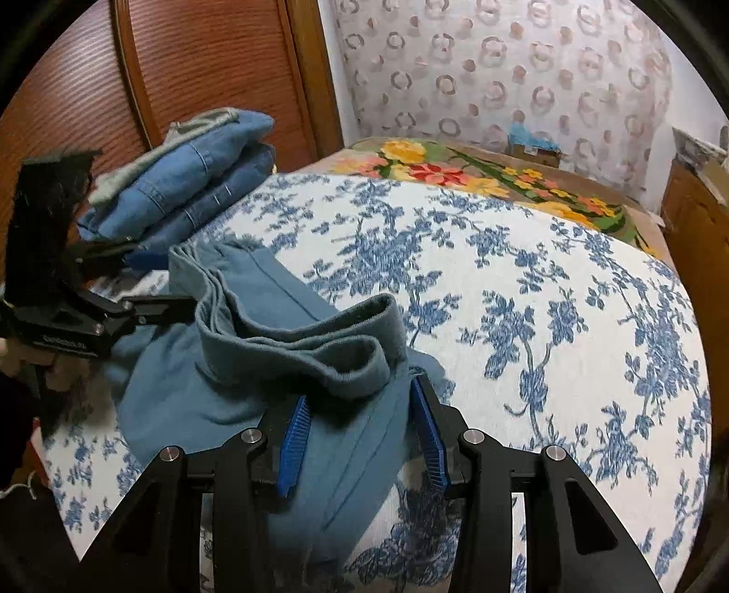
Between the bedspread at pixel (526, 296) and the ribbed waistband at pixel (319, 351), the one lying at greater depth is the bedspread.
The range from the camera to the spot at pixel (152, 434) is 121 millimeters.
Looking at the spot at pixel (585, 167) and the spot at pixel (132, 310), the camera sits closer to the spot at pixel (132, 310).
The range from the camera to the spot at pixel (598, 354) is 140 millimeters.
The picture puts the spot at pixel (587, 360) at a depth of 139 millimeters.
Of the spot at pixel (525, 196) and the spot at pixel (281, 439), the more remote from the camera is the spot at pixel (525, 196).
